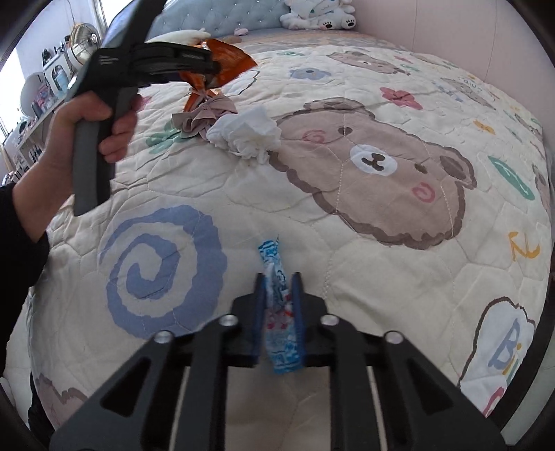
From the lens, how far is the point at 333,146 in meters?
0.19

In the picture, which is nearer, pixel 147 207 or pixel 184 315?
pixel 184 315

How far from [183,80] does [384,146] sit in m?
0.25

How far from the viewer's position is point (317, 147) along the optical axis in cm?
19.1

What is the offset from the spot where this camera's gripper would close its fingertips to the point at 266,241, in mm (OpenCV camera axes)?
(-9, -26, 8)

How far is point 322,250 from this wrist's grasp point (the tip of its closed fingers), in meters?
0.03

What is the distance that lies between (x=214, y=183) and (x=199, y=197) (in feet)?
0.06

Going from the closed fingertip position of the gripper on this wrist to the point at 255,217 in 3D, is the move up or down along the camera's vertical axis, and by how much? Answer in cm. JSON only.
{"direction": "up", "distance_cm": 4.2}

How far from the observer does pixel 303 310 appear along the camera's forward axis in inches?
3.35

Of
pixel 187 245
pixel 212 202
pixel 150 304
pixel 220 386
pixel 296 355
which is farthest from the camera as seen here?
pixel 212 202

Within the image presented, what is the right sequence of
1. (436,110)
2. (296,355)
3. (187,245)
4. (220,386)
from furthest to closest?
(436,110) → (187,245) → (296,355) → (220,386)

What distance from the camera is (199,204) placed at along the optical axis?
161mm

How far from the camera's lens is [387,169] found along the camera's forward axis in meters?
0.17

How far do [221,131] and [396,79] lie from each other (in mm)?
425

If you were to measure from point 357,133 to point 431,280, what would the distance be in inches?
6.40

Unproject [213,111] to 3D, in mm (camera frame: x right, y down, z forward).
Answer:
(-76, -134, 216)

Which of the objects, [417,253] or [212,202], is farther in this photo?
[212,202]

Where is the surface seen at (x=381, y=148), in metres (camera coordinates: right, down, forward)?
(0.103, -0.078, 0.187)

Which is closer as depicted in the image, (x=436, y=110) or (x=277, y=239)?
(x=277, y=239)

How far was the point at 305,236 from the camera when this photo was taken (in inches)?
5.48

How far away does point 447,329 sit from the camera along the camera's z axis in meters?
0.10

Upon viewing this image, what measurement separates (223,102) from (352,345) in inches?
10.45

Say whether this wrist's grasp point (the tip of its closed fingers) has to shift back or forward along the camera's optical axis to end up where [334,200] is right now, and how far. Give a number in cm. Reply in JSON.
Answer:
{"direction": "forward", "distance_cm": 2.6}

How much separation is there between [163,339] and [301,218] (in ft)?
0.37

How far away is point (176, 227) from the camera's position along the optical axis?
0.489ft

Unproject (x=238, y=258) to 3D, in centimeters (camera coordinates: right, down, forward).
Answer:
(-2.5, 2.1, 13.1)

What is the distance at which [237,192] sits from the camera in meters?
0.17
